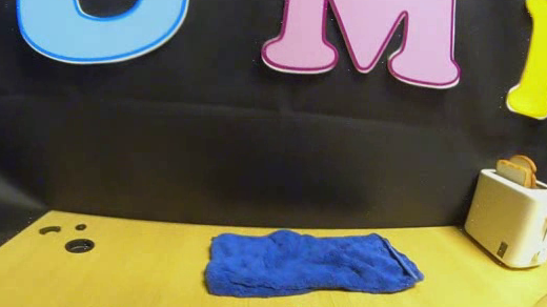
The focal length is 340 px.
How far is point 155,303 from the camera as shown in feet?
1.326

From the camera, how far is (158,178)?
1.958ft

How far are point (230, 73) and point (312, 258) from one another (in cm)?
35.9

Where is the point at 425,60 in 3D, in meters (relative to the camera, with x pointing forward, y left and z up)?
(0.539, -0.274, 0.184)

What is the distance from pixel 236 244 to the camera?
21.78 inches

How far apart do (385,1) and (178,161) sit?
0.477 m

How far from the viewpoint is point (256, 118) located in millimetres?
560

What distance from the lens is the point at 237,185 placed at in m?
0.619

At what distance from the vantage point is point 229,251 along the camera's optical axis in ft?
1.729

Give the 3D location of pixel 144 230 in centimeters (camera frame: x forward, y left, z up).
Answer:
(63.7, 25.7, -17.8)

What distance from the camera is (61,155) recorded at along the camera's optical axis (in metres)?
0.544

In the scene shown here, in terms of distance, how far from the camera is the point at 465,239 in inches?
26.61

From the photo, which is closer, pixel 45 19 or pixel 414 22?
pixel 45 19

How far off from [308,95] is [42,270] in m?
0.543

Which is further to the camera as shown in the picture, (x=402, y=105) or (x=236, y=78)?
(x=402, y=105)

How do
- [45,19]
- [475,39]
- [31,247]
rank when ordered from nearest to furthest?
1. [45,19]
2. [31,247]
3. [475,39]

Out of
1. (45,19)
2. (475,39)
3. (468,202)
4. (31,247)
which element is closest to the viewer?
(45,19)

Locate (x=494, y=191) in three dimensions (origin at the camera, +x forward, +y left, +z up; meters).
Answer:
(0.608, -0.481, -0.082)

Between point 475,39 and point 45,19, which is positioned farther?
point 475,39

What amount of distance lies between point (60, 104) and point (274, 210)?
45.5cm

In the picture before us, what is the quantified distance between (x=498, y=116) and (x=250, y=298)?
25.07 inches

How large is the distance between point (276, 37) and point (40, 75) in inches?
15.56

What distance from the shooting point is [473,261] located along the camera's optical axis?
57.1 cm
